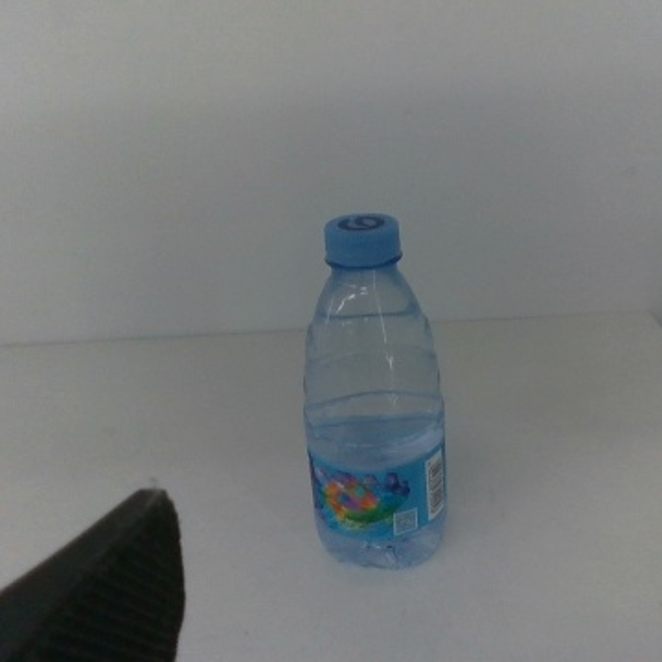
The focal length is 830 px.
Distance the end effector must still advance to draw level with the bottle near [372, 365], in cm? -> 23.1 cm.
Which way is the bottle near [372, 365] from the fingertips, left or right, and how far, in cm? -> Roughly 1.5 cm to the left.
